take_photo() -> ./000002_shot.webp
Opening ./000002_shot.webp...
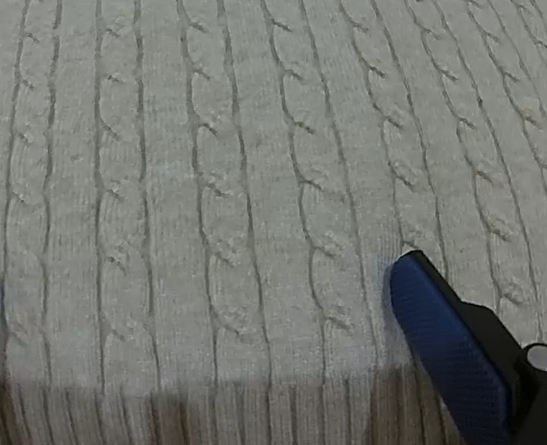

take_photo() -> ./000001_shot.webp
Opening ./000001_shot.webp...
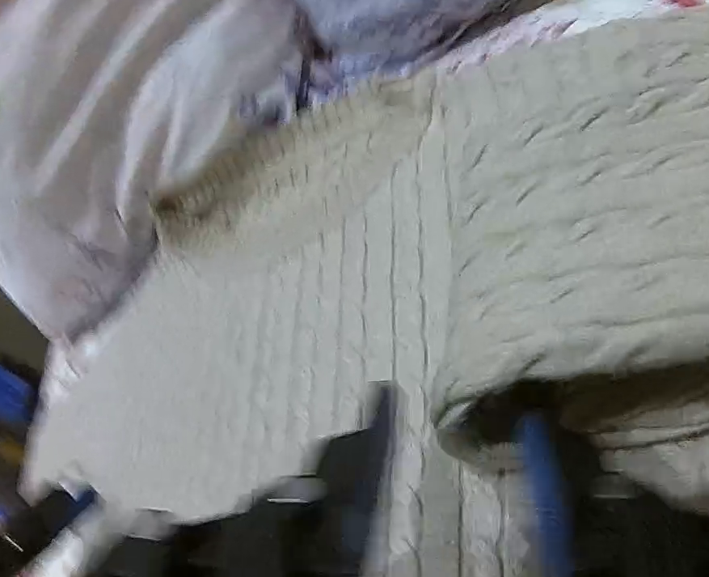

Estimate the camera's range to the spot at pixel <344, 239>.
The camera is 10.0 in from the spot at pixel <344, 239>.
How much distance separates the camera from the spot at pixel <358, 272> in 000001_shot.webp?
The depth is 9.2 in.
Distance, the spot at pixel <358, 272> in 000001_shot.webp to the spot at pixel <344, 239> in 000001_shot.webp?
They're about 1.1 in apart.
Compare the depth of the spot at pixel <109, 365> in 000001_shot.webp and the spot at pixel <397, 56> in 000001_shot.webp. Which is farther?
It's the spot at pixel <109, 365> in 000001_shot.webp.
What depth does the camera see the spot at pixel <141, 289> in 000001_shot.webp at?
Roughly 18.6 in from the viewpoint.
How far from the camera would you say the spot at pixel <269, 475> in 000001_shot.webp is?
I'd estimate 8.4 in.
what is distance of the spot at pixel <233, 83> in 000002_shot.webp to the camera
Close to 5.4 in.
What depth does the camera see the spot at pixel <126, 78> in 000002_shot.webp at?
Around 5.2 in.
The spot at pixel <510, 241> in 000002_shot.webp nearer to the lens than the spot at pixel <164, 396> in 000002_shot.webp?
no
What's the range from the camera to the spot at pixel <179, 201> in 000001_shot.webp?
The depth is 13.6 in.
